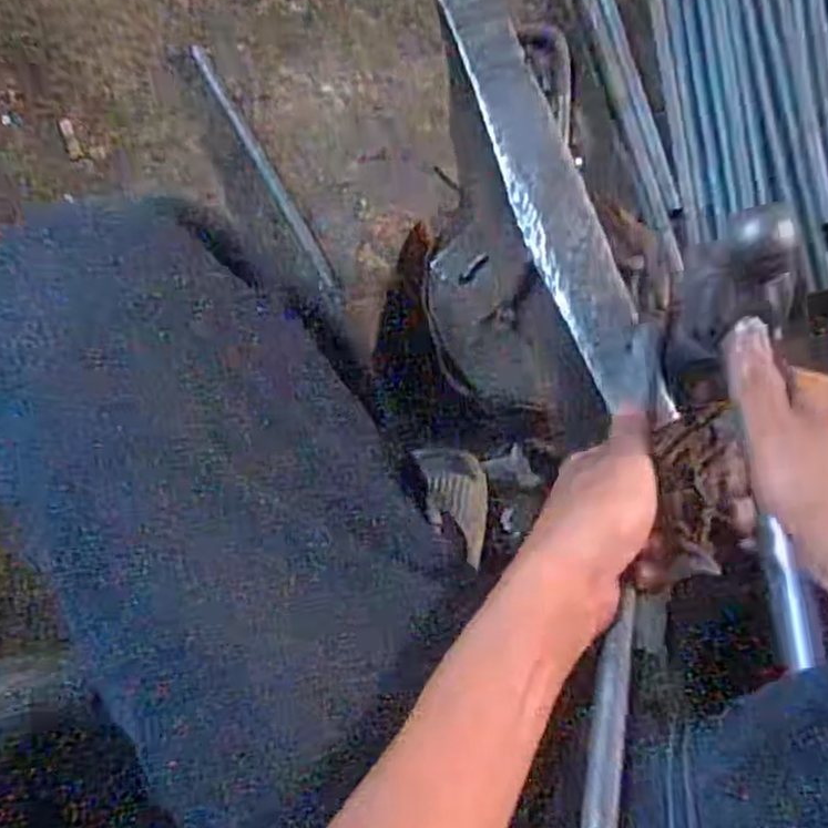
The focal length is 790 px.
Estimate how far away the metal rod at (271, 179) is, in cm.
81.5
